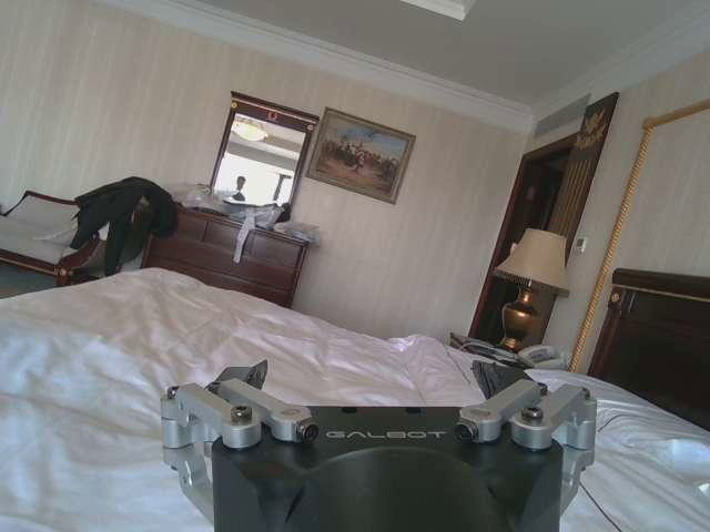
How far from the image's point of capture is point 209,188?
3.459m

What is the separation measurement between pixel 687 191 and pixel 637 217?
28.3cm

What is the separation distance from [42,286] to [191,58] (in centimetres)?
218.5

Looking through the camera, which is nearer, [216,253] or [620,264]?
[620,264]

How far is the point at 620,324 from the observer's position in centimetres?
199.1

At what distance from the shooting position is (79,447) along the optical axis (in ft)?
1.823

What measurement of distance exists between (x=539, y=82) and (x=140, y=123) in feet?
10.689

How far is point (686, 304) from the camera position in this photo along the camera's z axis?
1675 mm

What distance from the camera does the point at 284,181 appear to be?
3.704 m

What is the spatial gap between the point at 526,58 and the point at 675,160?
1423 millimetres

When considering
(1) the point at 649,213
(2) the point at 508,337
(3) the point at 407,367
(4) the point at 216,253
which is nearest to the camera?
(3) the point at 407,367

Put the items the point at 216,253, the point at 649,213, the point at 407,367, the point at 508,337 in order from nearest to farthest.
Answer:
the point at 407,367, the point at 649,213, the point at 508,337, the point at 216,253

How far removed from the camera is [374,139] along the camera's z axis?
147.68 inches

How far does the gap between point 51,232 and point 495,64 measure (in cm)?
344.7

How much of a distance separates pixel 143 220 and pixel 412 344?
2.318 m

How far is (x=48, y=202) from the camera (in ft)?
11.754

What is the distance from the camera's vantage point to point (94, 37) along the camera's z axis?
3585 millimetres

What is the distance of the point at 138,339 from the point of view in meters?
0.961

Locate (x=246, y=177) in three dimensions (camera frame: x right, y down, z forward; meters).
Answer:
(-0.870, -0.771, 3.673)

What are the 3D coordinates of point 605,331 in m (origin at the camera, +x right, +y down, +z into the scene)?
(1.219, 0.302, 2.056)

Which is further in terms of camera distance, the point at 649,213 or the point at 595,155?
the point at 595,155

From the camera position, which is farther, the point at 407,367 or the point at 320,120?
the point at 320,120

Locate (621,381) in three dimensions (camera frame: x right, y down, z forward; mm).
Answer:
(1204, 501, 1903)
